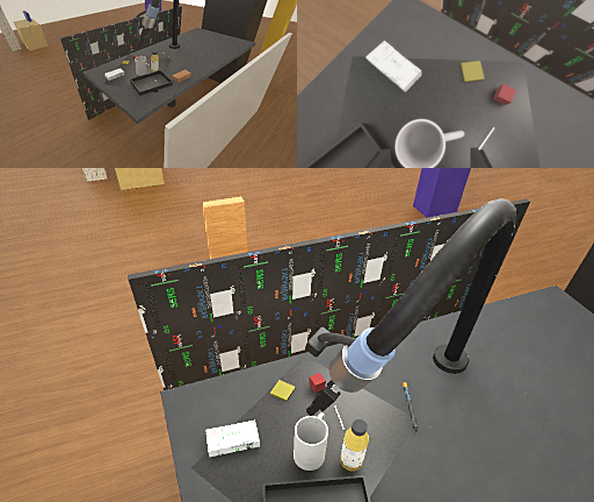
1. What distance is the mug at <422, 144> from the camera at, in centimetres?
~29.4 centimeters
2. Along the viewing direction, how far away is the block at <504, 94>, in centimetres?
~31.1 centimeters
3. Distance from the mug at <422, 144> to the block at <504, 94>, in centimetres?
~19.8 centimeters
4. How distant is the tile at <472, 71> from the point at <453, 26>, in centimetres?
~13.4 centimeters
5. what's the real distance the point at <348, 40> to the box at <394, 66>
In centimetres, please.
~100.9 centimeters
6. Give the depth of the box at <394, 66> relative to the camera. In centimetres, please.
~32.0 centimeters
